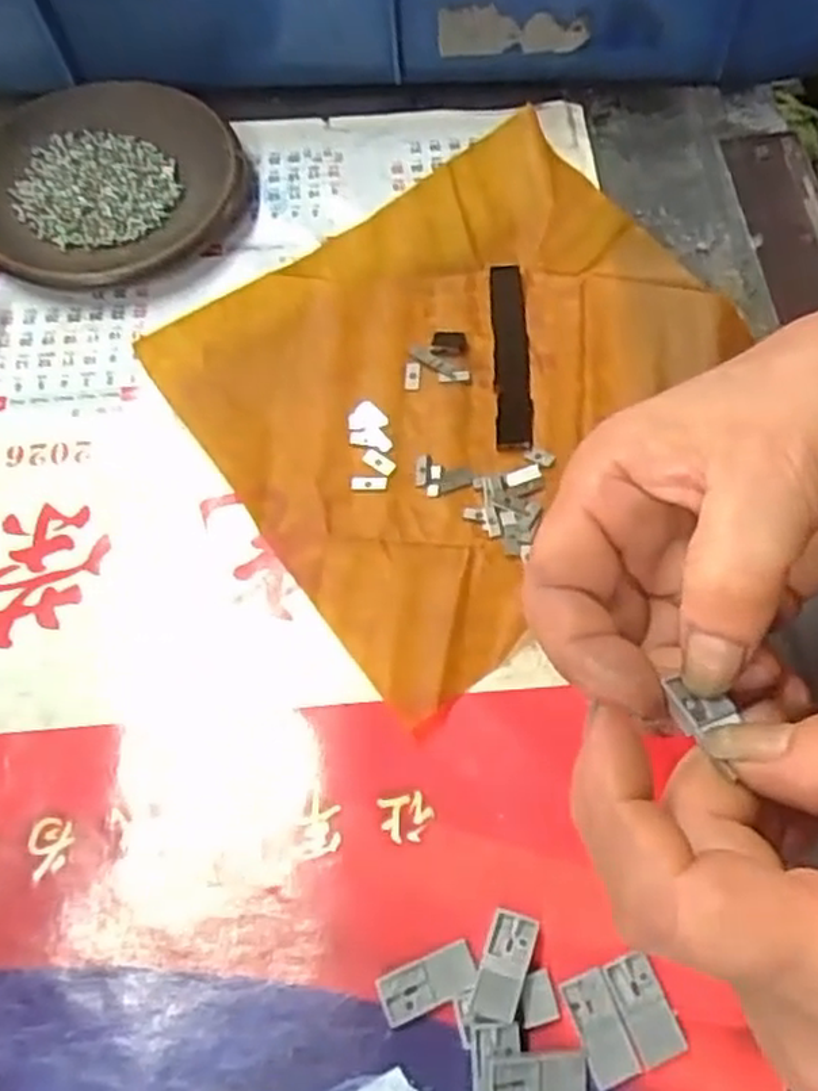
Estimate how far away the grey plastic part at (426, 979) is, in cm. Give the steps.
Opposite edges: (379, 1002), (476, 967)
Actual size ≈ 2.9 cm
Size in the image = √((476 - 379)² + (1002 - 967)²) = 103 px
Focal length ≈ 900 px
Depth = focal length × actual size / size in the image = 900 × 2.9 / 103 = 25.3 cm
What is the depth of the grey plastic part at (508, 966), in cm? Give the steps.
Opposite edges: (520, 913), (488, 1023)
Actual size ≈ 3.3 cm
Size in the image = √((520 - 488)² + (1023 - 913)²) = 115 px
Depth = focal length × actual size / size in the image = 900 × 3.3 / 115 = 25.8 cm
